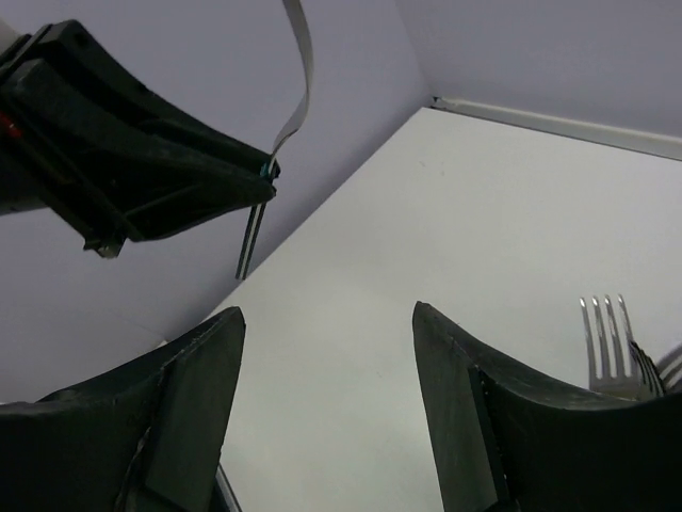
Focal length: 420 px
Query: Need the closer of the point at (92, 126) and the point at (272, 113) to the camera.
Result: the point at (92, 126)
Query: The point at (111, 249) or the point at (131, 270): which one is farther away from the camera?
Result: the point at (131, 270)
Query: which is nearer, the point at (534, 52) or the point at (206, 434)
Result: the point at (206, 434)
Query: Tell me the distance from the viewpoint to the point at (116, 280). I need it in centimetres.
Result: 71.6cm
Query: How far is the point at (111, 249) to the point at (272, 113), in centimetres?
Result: 55.6cm
